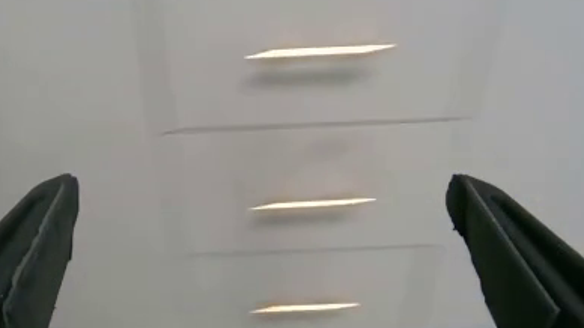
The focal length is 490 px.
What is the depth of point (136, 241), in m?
0.762
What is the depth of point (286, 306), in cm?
83.8
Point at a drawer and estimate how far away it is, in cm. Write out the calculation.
Pixel: (243, 6)
Opposite edges: (165, 45), (491, 33)
Apparent size = √((491 − 165)² + (45 − 33)²) = 326 px
Actual size ≈ 38.3 cm
Depth = focal length × actual size ÷ apparent size = 490 × 38.3 ÷ 326 = 57.6 cm
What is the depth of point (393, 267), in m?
0.783
